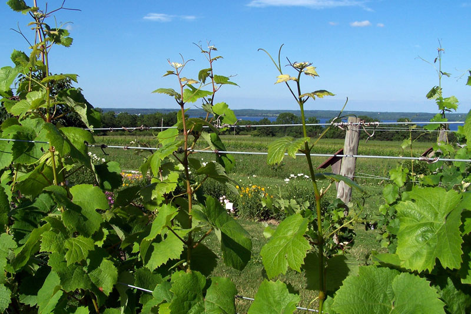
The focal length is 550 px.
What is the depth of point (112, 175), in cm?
251.6
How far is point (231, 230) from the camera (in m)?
2.20
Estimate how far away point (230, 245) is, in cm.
216.5
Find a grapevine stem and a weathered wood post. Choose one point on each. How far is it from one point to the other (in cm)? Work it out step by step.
Grapevine stem: at (318, 208), depth: about 209.1 cm
Weathered wood post: at (349, 161), depth: about 417.9 cm
Difference across the image: about 57.2 cm
Depth difference = 417.9 - 209.1 = 208.8 cm
Straight-line distance = sqrt(difference across the image^2 + depth difference^2) = sqrt(57.2^2 + 208.8^2) = 216.5 cm
